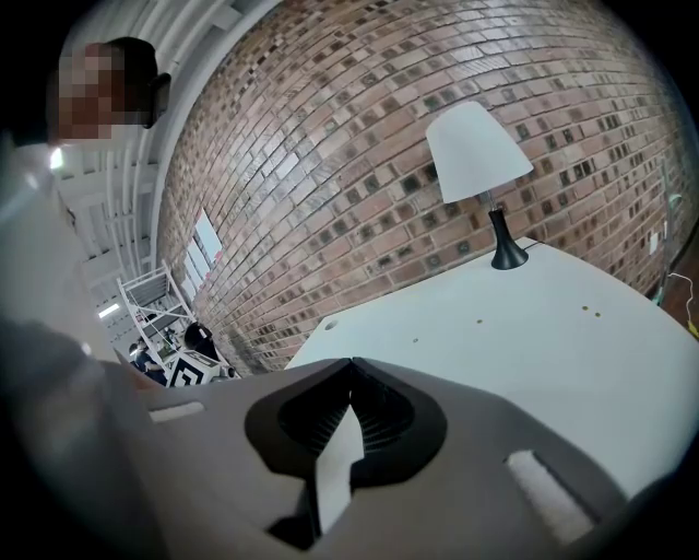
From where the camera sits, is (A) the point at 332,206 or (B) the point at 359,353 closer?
(B) the point at 359,353

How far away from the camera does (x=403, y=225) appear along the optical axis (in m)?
0.482

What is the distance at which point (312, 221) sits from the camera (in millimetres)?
574

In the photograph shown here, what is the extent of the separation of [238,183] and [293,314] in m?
0.693

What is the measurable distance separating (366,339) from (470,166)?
17.34 inches

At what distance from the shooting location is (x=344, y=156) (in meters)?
0.453

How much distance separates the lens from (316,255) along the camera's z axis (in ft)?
2.051

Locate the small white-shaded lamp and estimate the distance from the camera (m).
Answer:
[481, 164], 0.212 m

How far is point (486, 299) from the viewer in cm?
27.8

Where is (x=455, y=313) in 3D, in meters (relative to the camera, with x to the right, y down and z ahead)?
(0.216, 0.073, 0.301)

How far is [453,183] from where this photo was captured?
0.887ft

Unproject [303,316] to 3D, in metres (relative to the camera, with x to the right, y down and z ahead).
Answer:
(-0.238, 0.192, 0.783)

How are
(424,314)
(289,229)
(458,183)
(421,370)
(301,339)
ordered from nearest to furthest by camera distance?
(421,370) < (458,183) < (424,314) < (289,229) < (301,339)

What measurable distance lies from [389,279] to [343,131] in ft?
1.691

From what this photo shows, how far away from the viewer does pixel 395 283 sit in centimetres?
56.3

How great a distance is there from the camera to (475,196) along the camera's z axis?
377 mm

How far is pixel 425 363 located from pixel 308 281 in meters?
0.554

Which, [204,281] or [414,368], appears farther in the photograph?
[204,281]
